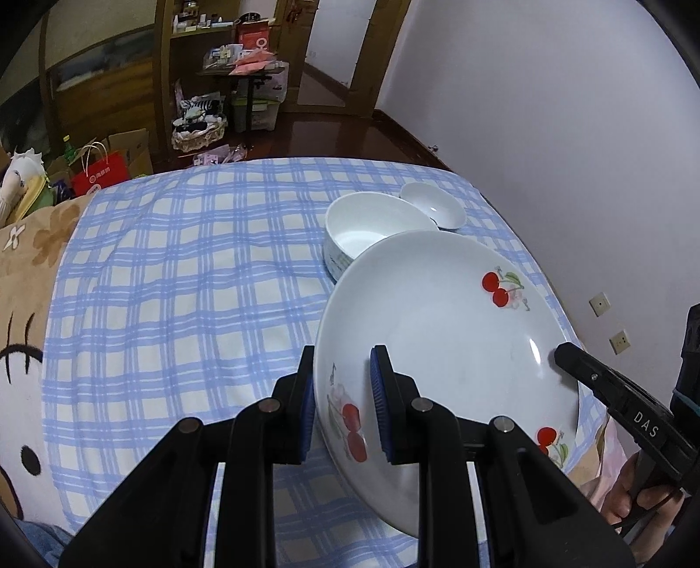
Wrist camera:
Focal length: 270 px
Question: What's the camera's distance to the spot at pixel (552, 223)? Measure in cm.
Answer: ~93.7 centimetres.

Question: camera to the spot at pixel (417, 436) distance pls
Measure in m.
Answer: ~0.071 metres.

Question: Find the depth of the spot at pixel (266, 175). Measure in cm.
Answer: ~42.0 centimetres.

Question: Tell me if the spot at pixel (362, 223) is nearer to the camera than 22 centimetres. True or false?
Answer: False.

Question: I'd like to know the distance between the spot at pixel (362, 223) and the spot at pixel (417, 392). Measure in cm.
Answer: ~31.1 centimetres.

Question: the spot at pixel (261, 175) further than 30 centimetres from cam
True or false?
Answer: True.

